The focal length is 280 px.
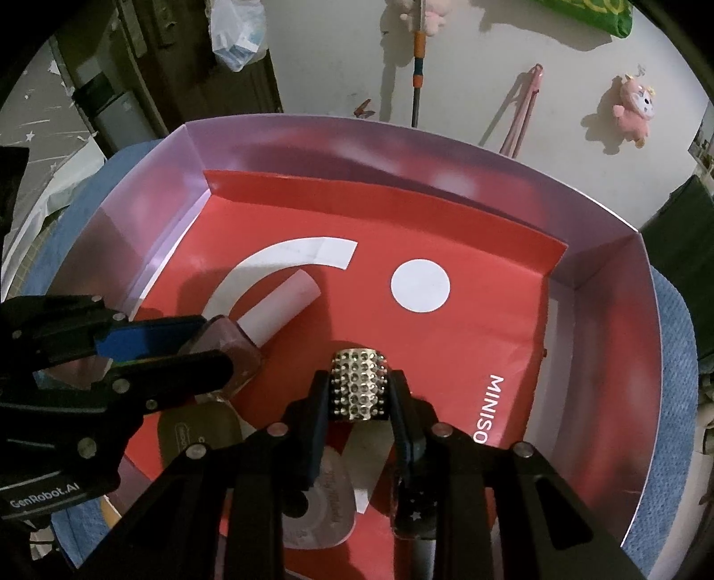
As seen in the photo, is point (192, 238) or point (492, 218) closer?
point (492, 218)

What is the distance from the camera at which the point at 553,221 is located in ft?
0.366

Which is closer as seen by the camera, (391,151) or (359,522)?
(359,522)

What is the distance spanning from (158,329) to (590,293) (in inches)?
8.98

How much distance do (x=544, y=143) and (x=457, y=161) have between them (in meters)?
1.028

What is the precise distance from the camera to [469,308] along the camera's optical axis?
0.454 ft

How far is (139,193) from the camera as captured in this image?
141 millimetres

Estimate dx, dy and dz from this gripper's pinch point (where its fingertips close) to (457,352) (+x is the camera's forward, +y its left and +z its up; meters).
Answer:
(0.002, -0.049, 0.015)

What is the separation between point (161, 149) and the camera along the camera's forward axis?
140mm

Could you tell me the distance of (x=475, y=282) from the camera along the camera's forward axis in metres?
0.143

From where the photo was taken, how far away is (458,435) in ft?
0.247

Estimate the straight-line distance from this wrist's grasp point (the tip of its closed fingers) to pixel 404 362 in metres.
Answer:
0.024

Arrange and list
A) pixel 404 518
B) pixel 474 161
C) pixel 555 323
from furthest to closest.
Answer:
pixel 555 323 → pixel 474 161 → pixel 404 518

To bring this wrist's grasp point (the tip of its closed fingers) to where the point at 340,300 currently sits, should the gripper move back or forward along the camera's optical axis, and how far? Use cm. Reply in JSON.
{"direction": "forward", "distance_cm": 1.9}

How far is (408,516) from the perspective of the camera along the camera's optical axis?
3.30 inches

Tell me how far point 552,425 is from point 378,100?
1192mm

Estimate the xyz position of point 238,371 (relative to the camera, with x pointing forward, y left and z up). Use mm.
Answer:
(112, 54, -28)

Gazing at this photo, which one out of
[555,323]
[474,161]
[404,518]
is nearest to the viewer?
[404,518]

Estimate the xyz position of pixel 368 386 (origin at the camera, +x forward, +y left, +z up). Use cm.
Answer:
(10.7, -0.4, -3.1)

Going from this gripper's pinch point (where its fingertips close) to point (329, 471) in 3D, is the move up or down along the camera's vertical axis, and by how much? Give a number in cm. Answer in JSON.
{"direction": "down", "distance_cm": 2.8}

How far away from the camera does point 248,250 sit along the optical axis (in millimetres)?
167

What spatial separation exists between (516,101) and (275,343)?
107.0cm

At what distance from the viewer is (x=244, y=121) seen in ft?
0.444

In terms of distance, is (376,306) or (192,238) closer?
(376,306)

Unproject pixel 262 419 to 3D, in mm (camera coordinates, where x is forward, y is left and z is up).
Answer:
(125, 49, -55)

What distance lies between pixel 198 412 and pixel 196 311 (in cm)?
7.0

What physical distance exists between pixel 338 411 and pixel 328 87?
126.7cm
